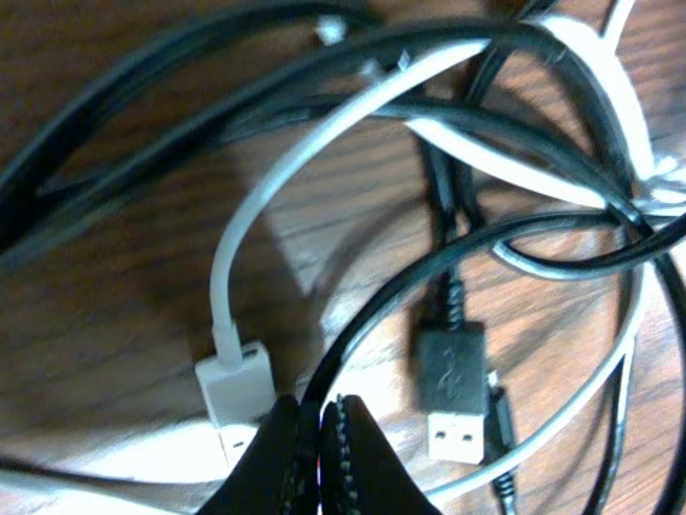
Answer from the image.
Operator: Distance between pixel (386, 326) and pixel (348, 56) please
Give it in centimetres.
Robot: ~6 centimetres
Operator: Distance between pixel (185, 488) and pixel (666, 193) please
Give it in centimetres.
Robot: ~14 centimetres
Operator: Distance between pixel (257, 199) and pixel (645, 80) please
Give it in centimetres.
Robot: ~10 centimetres
